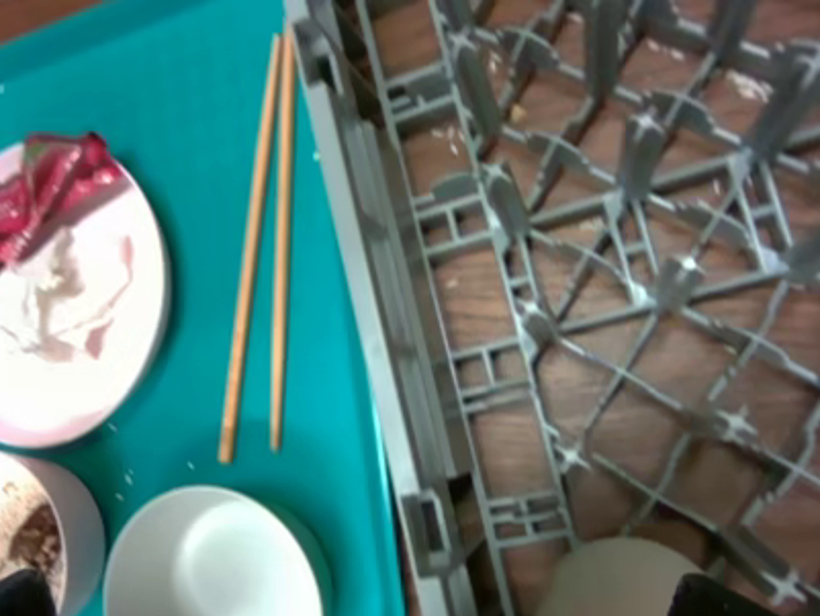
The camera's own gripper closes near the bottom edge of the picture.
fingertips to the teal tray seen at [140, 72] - 0.40 metres
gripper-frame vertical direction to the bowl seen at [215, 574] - down
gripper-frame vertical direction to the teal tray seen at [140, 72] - up
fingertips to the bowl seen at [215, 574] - 0.28 metres
